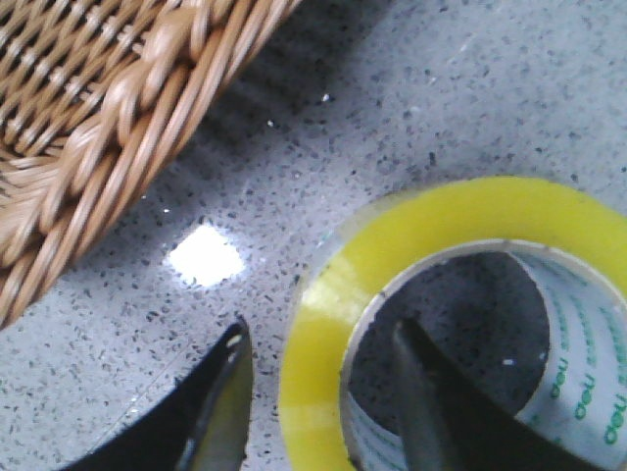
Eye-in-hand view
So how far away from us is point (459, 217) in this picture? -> Maybe 11.7 cm.
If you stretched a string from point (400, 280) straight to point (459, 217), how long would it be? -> Roughly 2.1 cm in a straight line.
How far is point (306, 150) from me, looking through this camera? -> The camera is 16.3 cm from point (306, 150).
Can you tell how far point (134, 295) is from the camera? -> The camera is 16.5 cm from point (134, 295).
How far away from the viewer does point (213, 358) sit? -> Its depth is about 9.5 cm.
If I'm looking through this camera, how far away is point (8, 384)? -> Somewhere near 16.6 cm.
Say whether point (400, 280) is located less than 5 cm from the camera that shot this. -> Nope
